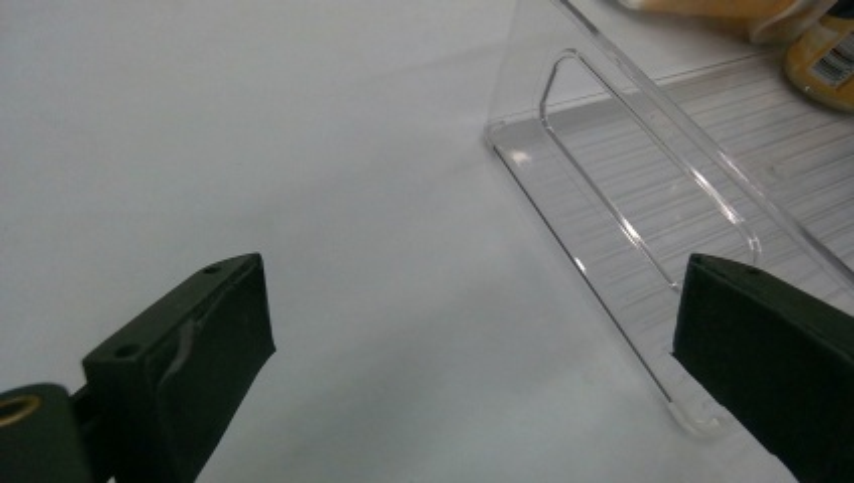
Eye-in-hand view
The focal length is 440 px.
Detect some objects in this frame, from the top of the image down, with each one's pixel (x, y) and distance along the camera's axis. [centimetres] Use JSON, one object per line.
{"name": "yellow can", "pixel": [820, 61], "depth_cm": 23.1}
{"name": "clear plastic bin", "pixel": [643, 143], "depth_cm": 21.6}

